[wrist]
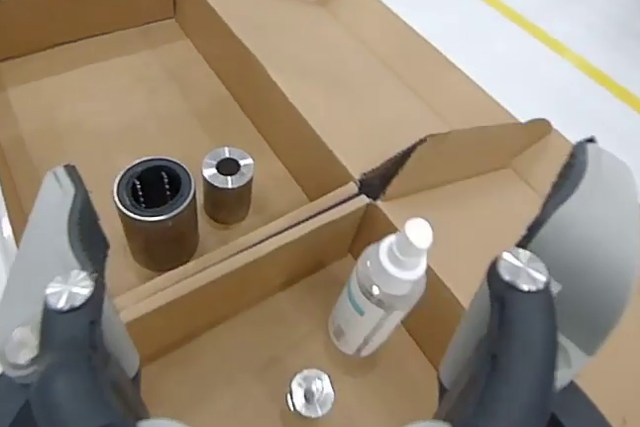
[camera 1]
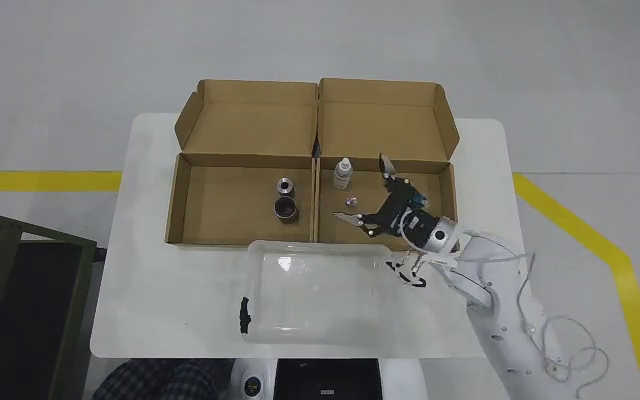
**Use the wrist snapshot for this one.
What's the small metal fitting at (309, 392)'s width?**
2.9 cm

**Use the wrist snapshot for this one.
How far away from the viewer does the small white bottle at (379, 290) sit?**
25.6 cm

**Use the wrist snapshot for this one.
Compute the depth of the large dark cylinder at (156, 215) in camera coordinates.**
29.7 cm

